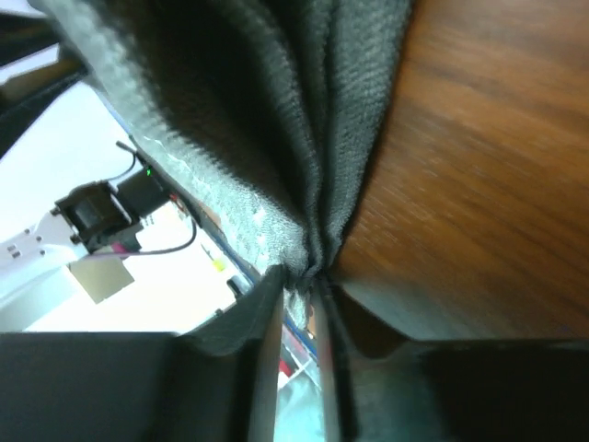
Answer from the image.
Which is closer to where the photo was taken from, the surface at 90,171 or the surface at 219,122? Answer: Between the surface at 219,122 and the surface at 90,171, the nearer to the camera turns out to be the surface at 219,122.
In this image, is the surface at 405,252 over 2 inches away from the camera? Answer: yes
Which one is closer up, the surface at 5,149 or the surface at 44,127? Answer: Out of the surface at 5,149 and the surface at 44,127, closest to the camera is the surface at 5,149.
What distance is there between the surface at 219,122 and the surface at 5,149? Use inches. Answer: The straight-line distance between the surface at 219,122 and the surface at 5,149 is 7.7 inches.
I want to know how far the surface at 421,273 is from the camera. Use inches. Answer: The z-distance from the camera to the surface at 421,273 is 3.1 inches.
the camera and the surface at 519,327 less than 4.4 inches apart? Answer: yes
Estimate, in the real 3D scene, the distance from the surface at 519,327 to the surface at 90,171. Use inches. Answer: The direct distance between the surface at 519,327 and the surface at 90,171 works out to 34.9 inches.
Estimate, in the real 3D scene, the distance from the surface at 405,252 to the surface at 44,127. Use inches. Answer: The surface at 405,252 and the surface at 44,127 sit about 31.6 inches from each other.
